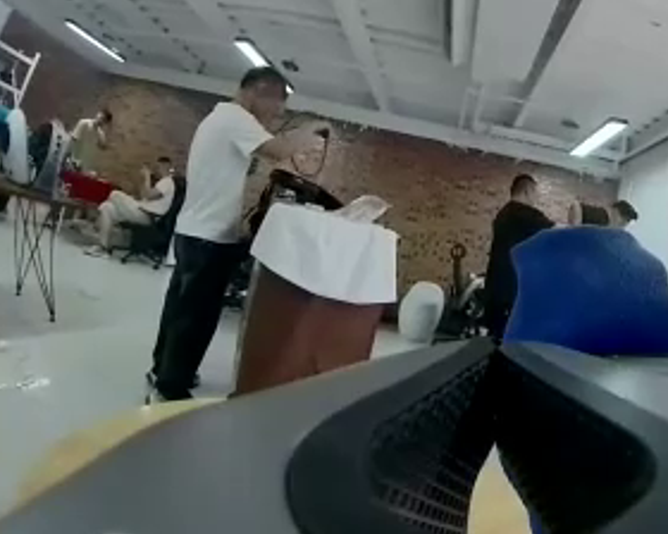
Distance of the spot at (662, 84) from the lens?
approx. 1.97 m
Is the spot at (571, 46) nearer than 3.9 m to the camera or not? Answer yes or no.
yes
Depth estimate for the spot at (609, 1), please.
approx. 1.44 m
how far the spot at (609, 1) from the spot at (662, 84)
approx. 1.24 m
